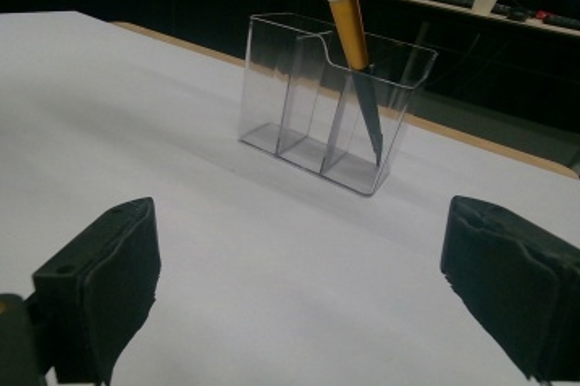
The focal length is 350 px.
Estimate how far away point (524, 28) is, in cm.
103.5
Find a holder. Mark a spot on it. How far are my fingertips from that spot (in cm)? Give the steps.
Where the fingertips would meet: pixel (296, 212), depth ~ 11.2 cm
Holder: pixel (301, 123), depth ~ 27.0 cm
Forward = object depth - fingertip depth = 27.0 - 11.2 = 15.8 cm
Right of the fingertips ~ 1.6 cm
Down from the fingertips ~ -5.9 cm
Distance = sqrt(forward**2 + right**2 + down**2) = sqrt(15.8**2 + 1.6**2 + (-5.9)**2) = 16.9 cm
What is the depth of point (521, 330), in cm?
6.7
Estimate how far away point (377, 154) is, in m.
0.249
